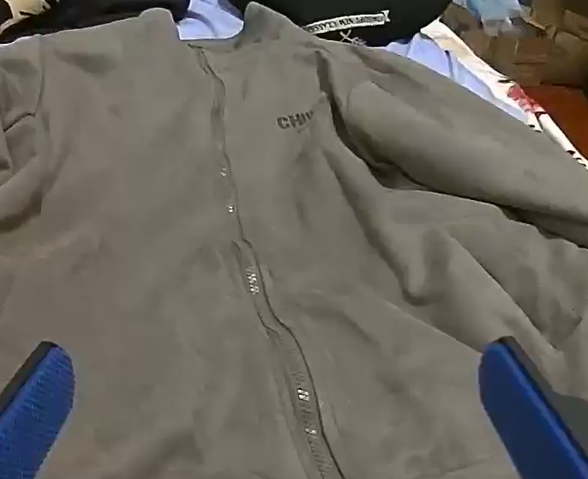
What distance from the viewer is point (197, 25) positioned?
798 millimetres

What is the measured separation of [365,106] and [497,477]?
423mm

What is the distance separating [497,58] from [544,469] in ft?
6.608

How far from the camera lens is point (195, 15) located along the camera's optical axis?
82.2 cm

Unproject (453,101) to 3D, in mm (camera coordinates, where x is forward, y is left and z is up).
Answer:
(595, -190, 162)

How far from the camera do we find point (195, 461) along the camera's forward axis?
23.7 centimetres

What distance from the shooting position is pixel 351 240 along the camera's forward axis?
1.406 ft

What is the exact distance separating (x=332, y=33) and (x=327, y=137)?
289 millimetres

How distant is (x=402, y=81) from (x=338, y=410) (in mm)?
466

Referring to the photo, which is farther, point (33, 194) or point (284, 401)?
point (33, 194)

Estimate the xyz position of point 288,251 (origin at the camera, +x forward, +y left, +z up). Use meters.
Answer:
(0.424, 0.004, -0.010)

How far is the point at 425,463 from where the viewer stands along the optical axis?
250mm

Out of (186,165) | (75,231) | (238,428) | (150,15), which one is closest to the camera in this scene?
(238,428)

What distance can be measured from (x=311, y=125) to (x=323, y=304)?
25.9cm

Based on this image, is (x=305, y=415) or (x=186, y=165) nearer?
(x=305, y=415)

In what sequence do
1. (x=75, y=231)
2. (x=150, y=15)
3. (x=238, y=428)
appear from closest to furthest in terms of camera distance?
(x=238, y=428) → (x=75, y=231) → (x=150, y=15)

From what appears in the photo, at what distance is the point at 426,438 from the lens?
26.7 centimetres

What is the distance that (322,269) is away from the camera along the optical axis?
15.89 inches

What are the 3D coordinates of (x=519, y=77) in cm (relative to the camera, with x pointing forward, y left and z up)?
(182.9, -86.6, 60.6)

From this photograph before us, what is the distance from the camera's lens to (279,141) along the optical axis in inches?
21.00

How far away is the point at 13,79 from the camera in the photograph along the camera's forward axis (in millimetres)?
444

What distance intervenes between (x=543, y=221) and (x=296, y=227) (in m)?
0.222

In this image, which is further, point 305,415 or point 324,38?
point 324,38
